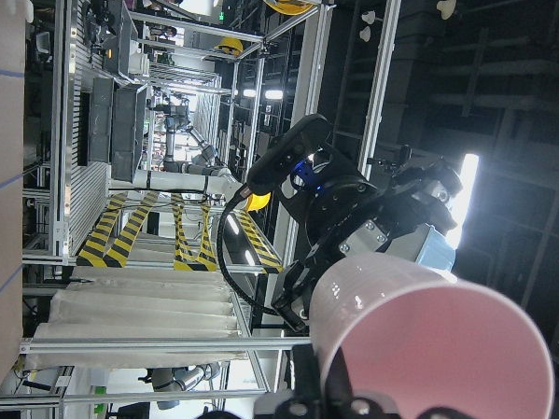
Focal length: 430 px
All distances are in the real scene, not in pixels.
> Measure point (x=94, y=135) to point (x=109, y=50), straight line. A rough figure will do.
Best guess: 45 cm.
> Which is further into the scene, point (x=344, y=325) or point (x=109, y=50)?
Probably point (x=109, y=50).
> In this picture, how far from the camera is point (x=11, y=104)? A rough figure will do.
98 cm, roughly.
> What distance separates point (x=473, y=354) from the camera? A rough figure will do.
I'd say 17 cm.
> Of point (x=94, y=135) and point (x=348, y=342), which has the smaller depth?
point (x=348, y=342)
> Find the distance between point (x=16, y=160) and the camera. A rough figure will do.
105 cm or so.
